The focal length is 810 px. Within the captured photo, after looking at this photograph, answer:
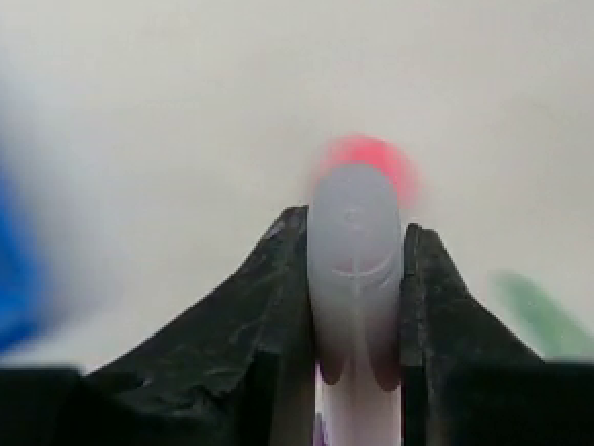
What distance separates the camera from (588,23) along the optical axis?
2.066 ft

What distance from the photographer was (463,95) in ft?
1.901

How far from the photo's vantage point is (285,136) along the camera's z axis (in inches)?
21.19

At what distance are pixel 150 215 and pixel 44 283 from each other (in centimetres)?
7.0

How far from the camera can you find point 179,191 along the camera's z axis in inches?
20.06

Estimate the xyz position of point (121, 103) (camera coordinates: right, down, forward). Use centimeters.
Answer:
(-11.0, -7.7, 52.4)

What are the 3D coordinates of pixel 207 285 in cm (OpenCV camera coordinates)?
(-5.1, 3.6, 49.2)

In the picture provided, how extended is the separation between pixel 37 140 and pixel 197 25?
0.434 feet

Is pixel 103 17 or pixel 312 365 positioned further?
pixel 103 17

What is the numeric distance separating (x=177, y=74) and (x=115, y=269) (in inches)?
5.41

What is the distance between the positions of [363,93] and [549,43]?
0.170 metres

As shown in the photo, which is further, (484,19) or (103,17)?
(484,19)

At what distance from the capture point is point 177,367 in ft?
0.276

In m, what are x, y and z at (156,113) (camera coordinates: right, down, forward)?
(-0.089, -0.071, 0.526)

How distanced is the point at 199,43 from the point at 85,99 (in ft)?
0.280

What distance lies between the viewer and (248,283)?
4.40 inches

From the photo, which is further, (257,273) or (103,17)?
(103,17)

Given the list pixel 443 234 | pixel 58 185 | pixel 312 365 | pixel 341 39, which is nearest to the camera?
pixel 312 365

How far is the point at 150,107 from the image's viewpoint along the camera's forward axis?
1.727 feet

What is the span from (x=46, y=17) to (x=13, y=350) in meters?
0.216

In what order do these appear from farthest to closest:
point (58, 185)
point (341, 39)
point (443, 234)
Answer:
point (341, 39), point (443, 234), point (58, 185)

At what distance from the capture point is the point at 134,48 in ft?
1.770

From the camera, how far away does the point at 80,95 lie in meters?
0.520
